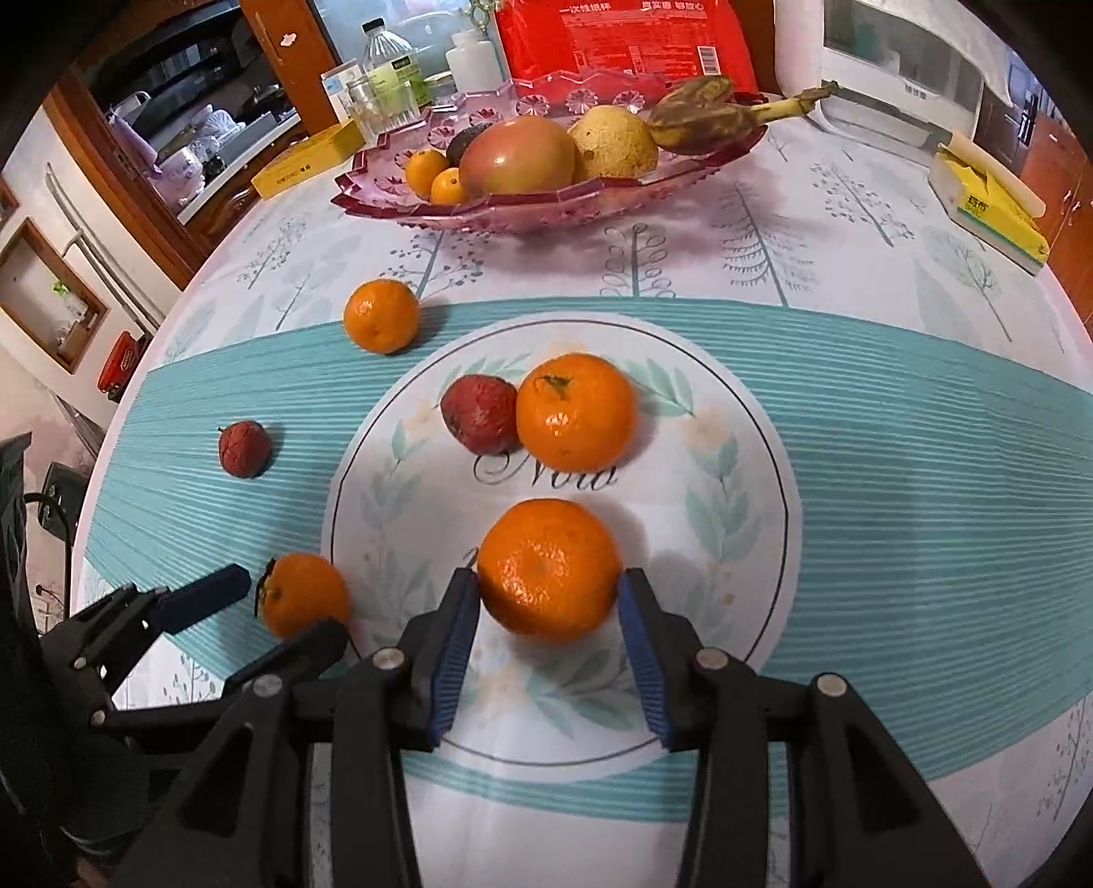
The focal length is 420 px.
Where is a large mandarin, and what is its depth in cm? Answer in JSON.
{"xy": [548, 567], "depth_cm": 11.5}
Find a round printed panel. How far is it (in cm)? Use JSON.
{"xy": [745, 491], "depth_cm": 14.8}
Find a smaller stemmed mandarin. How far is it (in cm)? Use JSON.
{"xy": [304, 593], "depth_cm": 13.2}
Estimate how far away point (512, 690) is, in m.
0.134
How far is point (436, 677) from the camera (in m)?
0.075
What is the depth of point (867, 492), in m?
0.136
